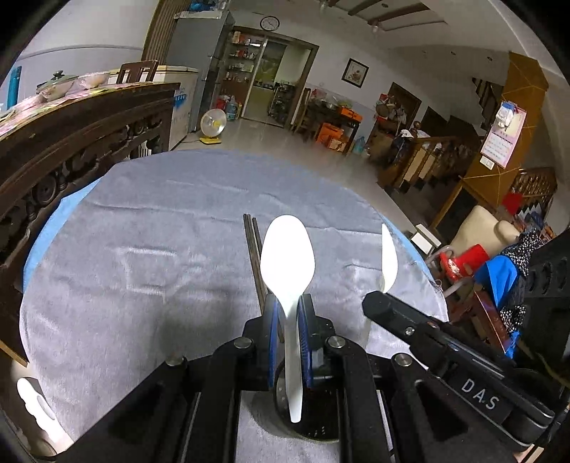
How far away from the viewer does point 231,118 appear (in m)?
3.499

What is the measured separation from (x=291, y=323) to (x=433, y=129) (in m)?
6.061

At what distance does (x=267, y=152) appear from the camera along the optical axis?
8.534ft

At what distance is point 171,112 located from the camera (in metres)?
0.718

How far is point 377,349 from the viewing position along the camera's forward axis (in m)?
0.276

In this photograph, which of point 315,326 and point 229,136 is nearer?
point 315,326

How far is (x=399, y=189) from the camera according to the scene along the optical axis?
2.905 metres

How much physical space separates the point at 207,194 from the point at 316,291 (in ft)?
0.962

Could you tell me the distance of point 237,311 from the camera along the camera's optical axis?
264 millimetres

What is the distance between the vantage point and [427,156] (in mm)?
2590

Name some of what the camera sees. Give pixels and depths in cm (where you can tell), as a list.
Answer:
- dark carved wooden sideboard [71,142]
- grey cloth [143,267]: 25.8 cm
- white spoon [287,256]: 11.9 cm
- perforated metal utensil holder [314,427]

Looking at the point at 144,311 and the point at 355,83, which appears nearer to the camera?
the point at 144,311

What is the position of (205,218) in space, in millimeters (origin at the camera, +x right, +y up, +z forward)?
(-144, 47, 376)

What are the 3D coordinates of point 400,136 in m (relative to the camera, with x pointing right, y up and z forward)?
(1.632, 1.520, 2.505)

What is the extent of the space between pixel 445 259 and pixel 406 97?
4.425 meters

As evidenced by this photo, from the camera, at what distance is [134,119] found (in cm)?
46.3

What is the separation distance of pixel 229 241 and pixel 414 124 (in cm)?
335.5

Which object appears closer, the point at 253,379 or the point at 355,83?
the point at 253,379
